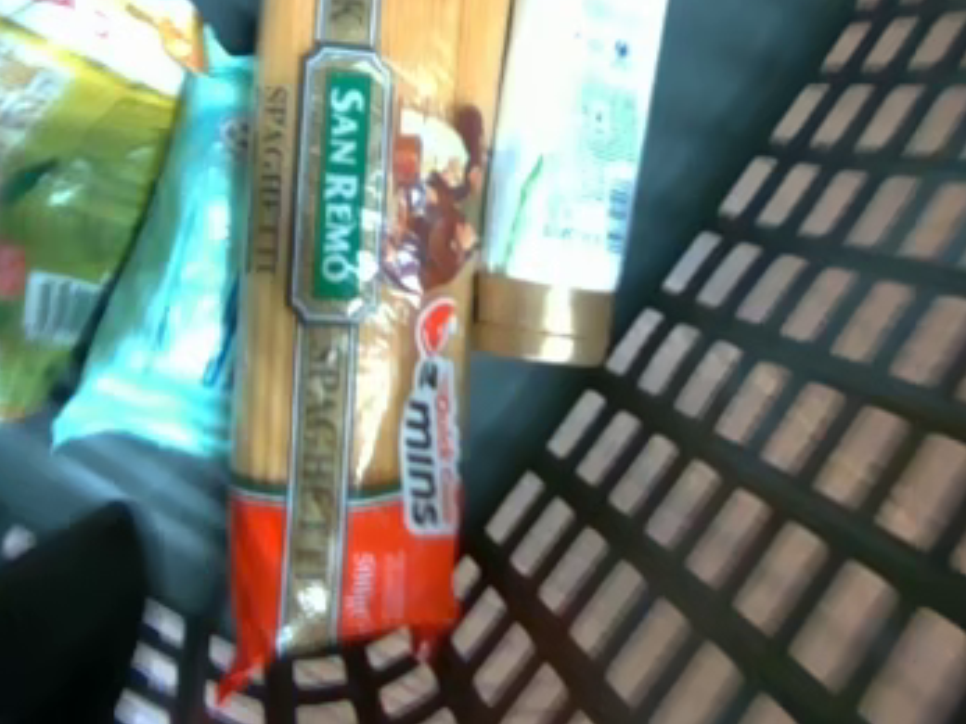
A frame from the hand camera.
Q1. How wide does the gold cap measure (mm)?
A1. Approximately 24 mm.

Q2. what length is the gold cap
Give it in mm.
A2. It measures roughly 45 mm.

